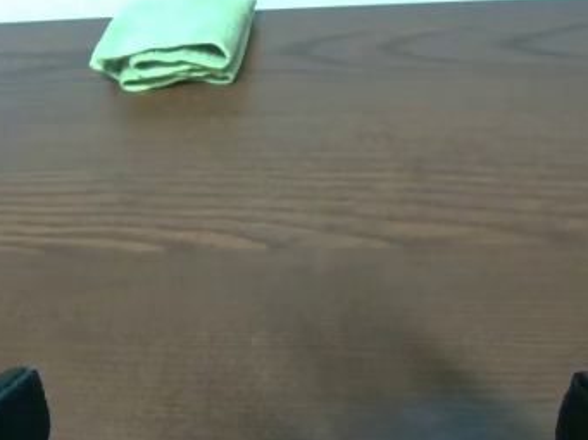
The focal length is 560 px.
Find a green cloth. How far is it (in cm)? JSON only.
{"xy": [173, 42], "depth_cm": 45.2}
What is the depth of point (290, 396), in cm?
25.7
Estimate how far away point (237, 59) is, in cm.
48.0
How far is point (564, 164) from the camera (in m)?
0.370
